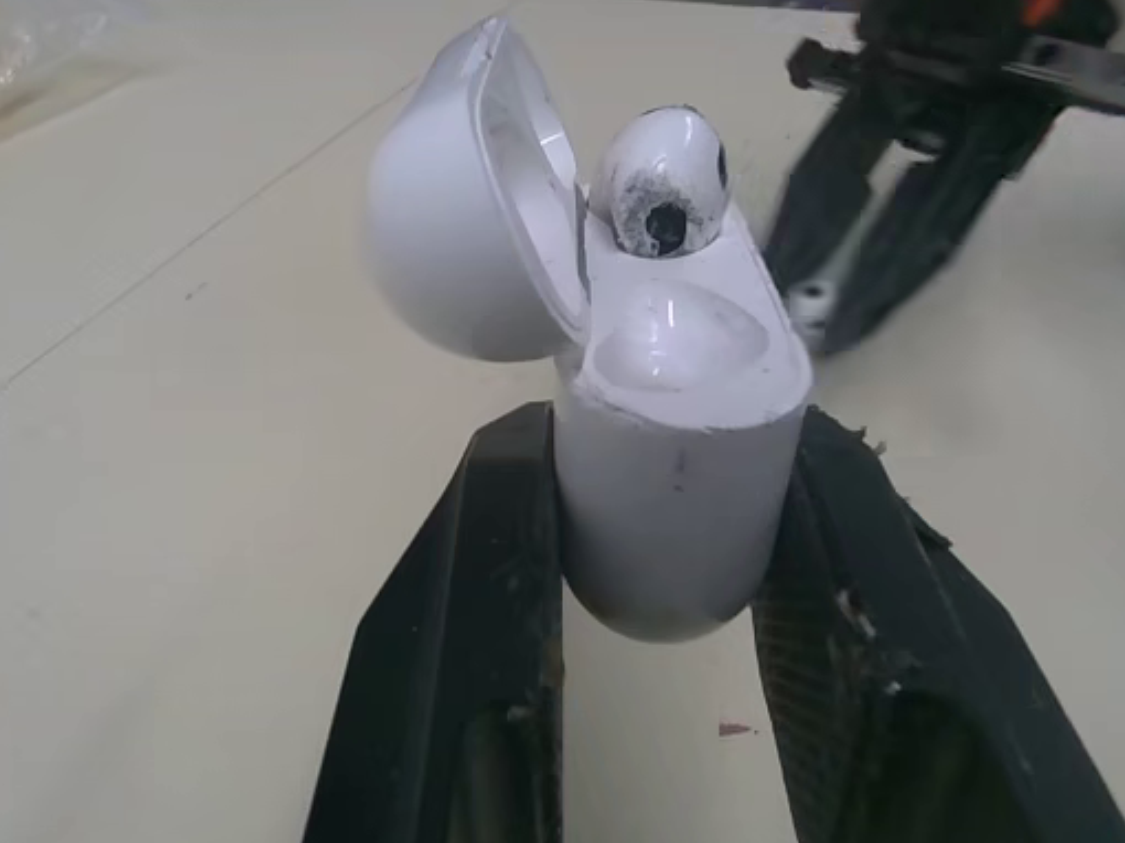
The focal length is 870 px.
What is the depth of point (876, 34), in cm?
19.0
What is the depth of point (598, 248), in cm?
7.9
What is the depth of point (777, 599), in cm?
7.6
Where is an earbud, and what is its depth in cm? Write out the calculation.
Pixel: (662, 184)
Opposite edges: (594, 182), (726, 182)
Apparent size = 726 - 594 = 132 px
True size ≈ 1.2 cm
Depth = focal length × true size / apparent size = 870 × 1.2 / 132 = 7.9 cm
